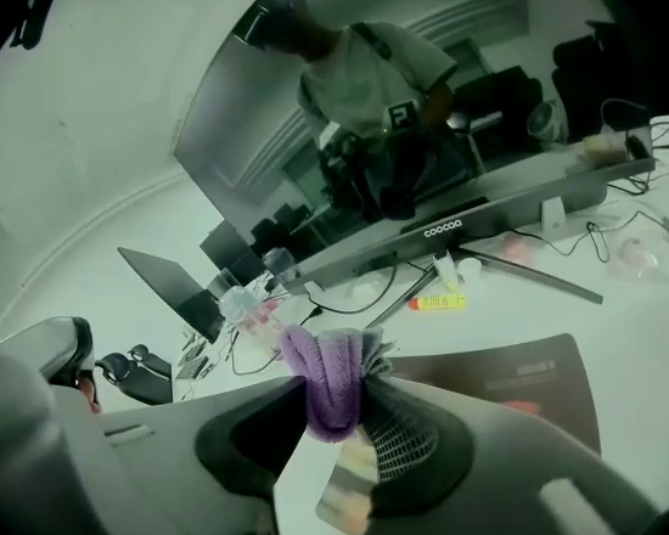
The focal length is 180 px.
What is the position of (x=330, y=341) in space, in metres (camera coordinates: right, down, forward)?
(-0.002, 0.043, 0.102)

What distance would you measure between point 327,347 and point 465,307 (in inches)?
8.26

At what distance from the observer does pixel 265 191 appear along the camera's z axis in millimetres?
250

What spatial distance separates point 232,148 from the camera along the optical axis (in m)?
0.221

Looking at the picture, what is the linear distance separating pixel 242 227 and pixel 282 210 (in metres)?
0.108

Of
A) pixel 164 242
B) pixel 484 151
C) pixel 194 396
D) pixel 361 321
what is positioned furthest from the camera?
pixel 164 242

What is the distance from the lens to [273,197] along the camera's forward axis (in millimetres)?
253

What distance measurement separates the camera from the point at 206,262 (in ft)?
8.756

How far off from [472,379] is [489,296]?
0.386ft

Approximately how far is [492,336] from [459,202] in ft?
0.491

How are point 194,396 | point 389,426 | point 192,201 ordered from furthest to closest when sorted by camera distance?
point 192,201, point 194,396, point 389,426

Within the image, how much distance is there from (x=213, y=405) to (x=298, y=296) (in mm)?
560

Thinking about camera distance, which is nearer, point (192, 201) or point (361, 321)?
point (361, 321)

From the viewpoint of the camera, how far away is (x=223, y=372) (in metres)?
0.481

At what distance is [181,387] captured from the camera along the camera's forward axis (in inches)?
23.91

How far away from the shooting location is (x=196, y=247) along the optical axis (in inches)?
102.40

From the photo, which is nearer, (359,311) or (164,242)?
(359,311)

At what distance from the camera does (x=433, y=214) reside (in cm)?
19.0

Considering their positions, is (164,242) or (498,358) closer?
(498,358)

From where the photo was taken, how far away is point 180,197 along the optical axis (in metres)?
2.531

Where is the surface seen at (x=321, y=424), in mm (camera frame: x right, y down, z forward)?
(-8, 95, 89)

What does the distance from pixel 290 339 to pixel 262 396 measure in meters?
0.042

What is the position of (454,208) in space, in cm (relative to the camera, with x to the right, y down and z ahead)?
(12.9, -6.6, 17.6)
